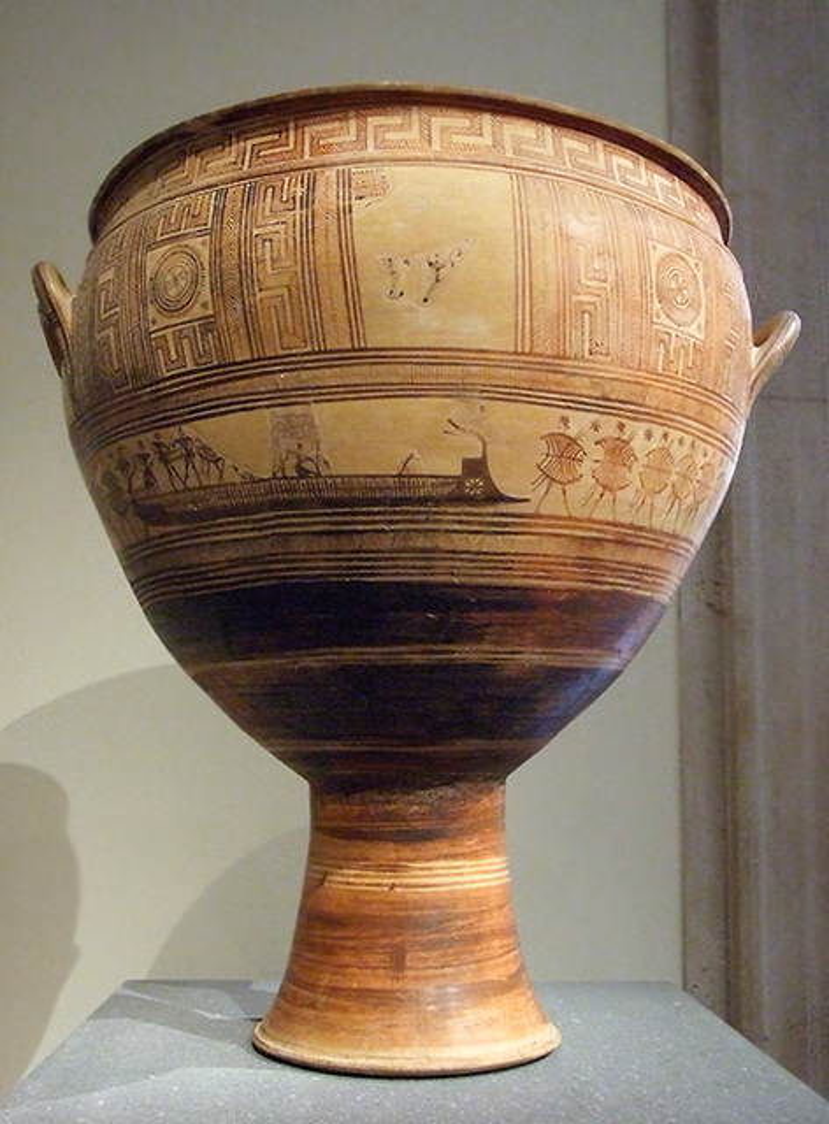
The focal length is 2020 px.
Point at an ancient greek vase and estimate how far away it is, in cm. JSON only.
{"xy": [408, 487], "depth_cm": 191.7}
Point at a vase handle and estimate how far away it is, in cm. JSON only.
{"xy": [55, 313], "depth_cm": 218.3}
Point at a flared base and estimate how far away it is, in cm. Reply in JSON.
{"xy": [411, 1056], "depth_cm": 203.0}
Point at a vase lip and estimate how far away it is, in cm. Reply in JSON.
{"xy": [410, 97], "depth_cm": 197.4}
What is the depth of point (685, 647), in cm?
305.6
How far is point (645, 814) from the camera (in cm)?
305.6
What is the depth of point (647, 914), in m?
3.048
